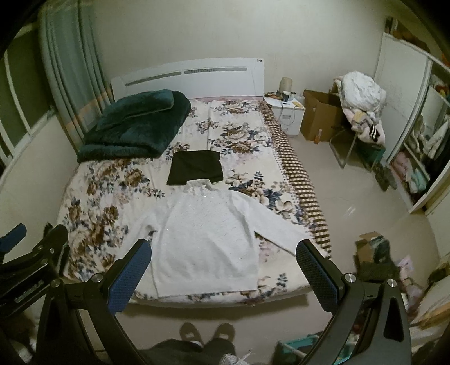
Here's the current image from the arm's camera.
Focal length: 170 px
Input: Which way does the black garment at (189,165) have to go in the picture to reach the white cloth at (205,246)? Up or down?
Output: down
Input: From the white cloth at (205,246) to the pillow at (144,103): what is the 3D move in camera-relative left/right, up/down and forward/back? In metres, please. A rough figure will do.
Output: left by 0.54, up by 0.93 and forward by 0.39
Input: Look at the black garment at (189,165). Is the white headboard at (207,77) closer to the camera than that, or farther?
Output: farther
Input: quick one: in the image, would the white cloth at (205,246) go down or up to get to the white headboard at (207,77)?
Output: up
